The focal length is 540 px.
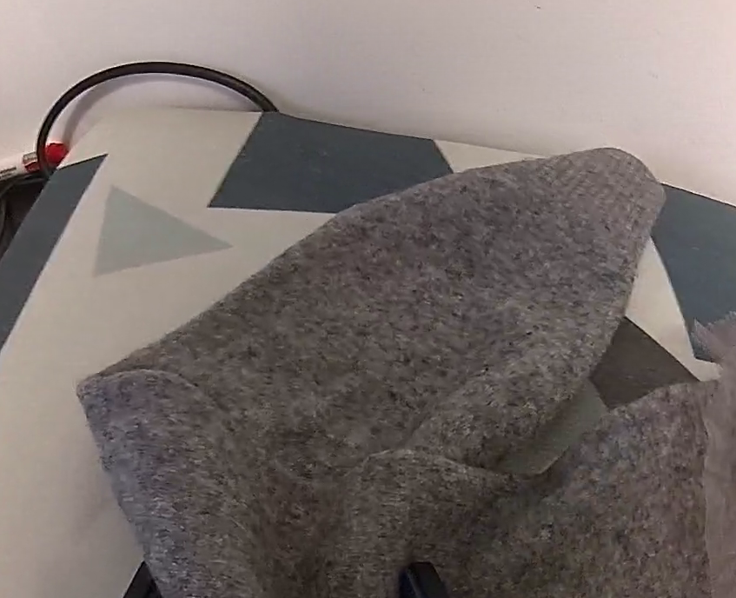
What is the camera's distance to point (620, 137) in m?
0.24

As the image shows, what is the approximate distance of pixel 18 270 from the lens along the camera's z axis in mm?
186

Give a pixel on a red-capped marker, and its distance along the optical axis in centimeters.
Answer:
(2,169), 28.0 centimeters

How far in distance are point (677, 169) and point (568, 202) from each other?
0.11 m

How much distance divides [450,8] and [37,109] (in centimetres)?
23.3

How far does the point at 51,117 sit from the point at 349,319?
0.773 ft

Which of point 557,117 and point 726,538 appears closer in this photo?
point 726,538

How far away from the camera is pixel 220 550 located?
92mm

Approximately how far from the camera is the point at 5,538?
0.11 meters

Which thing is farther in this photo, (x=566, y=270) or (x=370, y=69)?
(x=370, y=69)

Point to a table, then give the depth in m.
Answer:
(2,405), 0.142 m

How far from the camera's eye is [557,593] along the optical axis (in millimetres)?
107

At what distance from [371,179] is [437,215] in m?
0.05

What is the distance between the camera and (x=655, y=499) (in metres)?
0.12

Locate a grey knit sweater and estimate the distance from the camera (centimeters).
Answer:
(368, 368), 14.4 centimeters

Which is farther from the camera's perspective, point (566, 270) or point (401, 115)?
point (401, 115)

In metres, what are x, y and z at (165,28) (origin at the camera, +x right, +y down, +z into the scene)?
(-0.093, -0.144, 0.236)

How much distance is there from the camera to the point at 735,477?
0.404ft

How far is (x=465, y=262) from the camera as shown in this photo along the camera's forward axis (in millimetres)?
171

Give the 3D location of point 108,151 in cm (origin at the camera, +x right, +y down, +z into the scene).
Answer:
(-12.6, -8.1, 24.5)
